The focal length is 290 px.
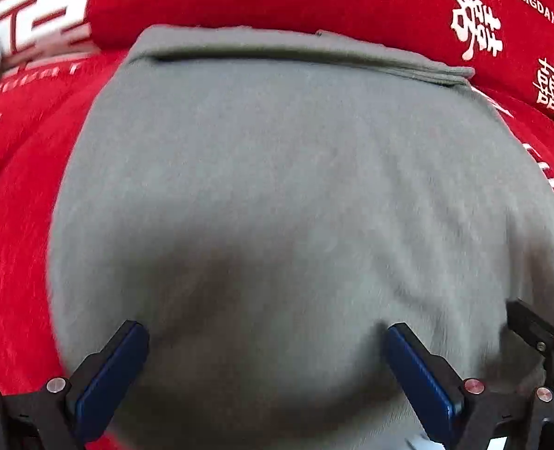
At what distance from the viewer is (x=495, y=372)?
0.345 ft

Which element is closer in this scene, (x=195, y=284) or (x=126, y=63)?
(x=195, y=284)

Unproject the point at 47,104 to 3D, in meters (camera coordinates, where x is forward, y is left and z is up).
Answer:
(0.227, 0.256, 0.142)

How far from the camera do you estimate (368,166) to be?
0.161m

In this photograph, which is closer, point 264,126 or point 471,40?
point 264,126

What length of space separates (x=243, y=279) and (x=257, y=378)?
0.041m

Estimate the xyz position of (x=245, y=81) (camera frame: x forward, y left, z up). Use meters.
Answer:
(0.208, 0.024, 0.115)

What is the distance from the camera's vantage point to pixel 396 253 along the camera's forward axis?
0.132 m

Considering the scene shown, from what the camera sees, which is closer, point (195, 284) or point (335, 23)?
point (195, 284)

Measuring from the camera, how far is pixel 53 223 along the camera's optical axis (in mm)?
119

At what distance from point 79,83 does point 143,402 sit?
1.203ft

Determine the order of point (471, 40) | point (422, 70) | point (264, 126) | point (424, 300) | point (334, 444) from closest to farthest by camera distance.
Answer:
1. point (334, 444)
2. point (424, 300)
3. point (264, 126)
4. point (422, 70)
5. point (471, 40)

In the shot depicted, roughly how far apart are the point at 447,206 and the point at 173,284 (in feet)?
0.522

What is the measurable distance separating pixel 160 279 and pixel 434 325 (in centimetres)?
12.6

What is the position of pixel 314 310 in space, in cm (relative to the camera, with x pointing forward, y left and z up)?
(11.2, -1.5, -3.4)

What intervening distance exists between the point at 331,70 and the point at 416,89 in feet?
0.316

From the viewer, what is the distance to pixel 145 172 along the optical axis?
140mm

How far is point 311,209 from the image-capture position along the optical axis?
0.138m

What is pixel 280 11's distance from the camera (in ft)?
1.271

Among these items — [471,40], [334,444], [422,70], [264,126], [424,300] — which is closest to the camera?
[334,444]

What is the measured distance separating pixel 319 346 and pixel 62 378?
9.4 centimetres

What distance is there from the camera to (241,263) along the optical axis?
120 millimetres

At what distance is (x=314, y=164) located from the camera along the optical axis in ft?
0.510
